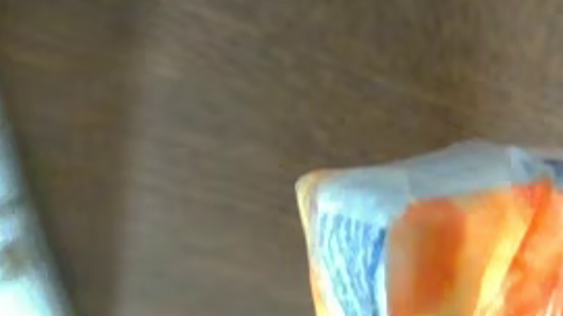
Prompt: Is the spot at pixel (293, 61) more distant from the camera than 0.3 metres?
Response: No

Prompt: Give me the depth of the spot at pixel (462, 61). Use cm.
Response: 13.0 centimetres

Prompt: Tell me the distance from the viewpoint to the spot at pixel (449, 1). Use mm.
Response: 128 millimetres

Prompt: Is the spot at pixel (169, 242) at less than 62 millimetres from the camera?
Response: No

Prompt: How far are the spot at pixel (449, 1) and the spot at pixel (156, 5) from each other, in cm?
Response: 5.6 centimetres

